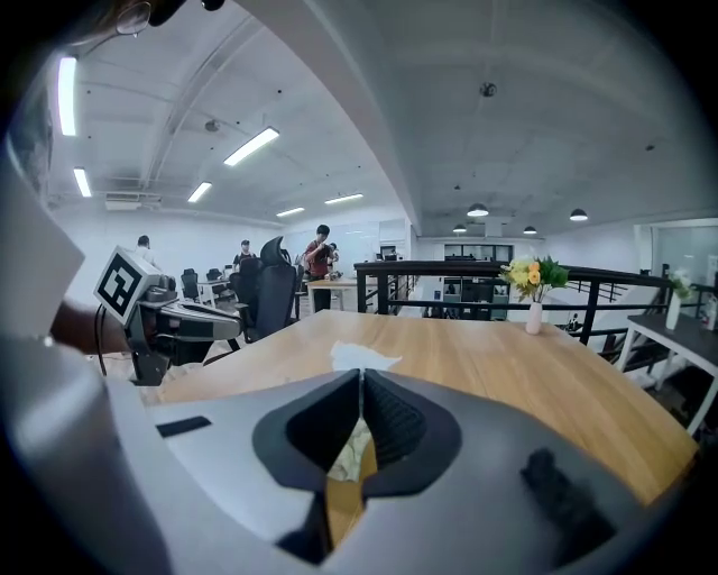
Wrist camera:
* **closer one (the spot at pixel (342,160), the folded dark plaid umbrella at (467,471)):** Not in the image.
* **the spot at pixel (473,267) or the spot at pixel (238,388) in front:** The spot at pixel (238,388).
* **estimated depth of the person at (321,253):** 95.6 in.
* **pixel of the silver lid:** No silver lid in this image.
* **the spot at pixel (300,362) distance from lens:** 17.8 in.
